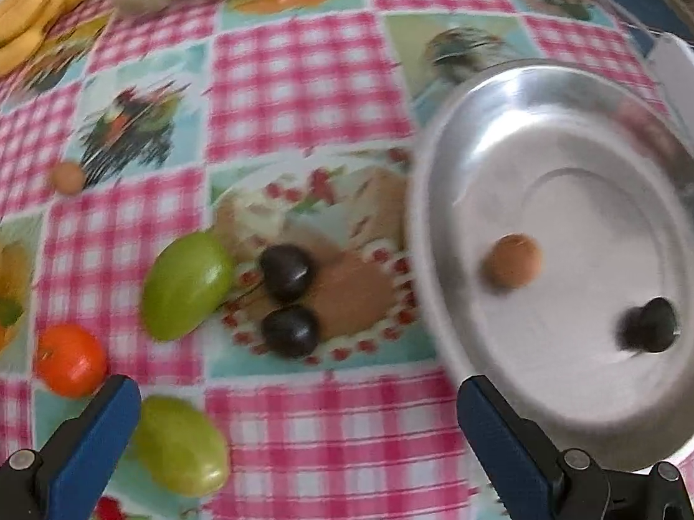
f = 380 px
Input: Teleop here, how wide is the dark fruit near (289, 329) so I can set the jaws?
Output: 2.5 cm
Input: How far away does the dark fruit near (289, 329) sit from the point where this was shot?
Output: 15.7 cm
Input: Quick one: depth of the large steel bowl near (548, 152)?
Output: 18.2 cm
